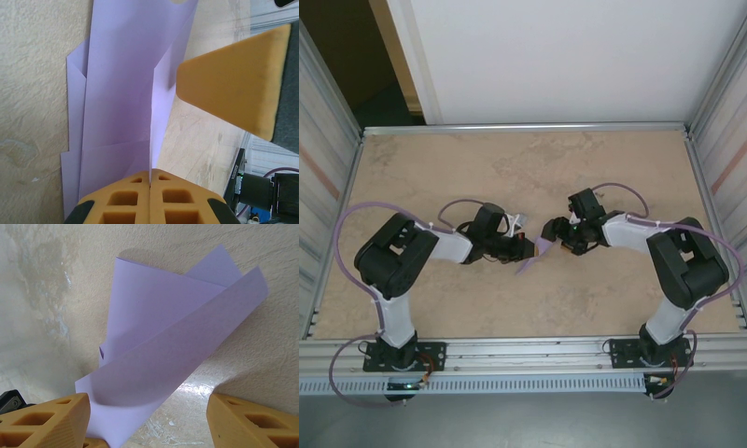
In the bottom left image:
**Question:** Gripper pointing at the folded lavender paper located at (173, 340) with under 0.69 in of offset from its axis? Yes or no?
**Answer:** no

